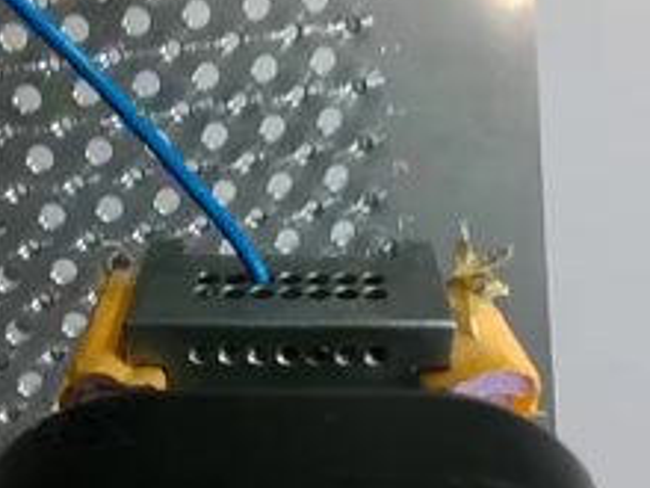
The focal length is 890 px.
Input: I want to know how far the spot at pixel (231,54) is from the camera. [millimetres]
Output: 312 mm
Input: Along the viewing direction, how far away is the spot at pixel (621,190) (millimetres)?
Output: 364 mm
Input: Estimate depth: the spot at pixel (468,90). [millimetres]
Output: 333 mm
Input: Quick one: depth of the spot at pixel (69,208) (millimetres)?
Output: 311 mm
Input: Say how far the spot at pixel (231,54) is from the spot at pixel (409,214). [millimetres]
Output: 90 mm
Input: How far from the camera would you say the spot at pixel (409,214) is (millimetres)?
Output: 342 mm
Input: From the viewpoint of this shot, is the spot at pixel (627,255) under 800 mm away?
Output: yep
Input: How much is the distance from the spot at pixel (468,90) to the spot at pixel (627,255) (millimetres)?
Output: 101 mm
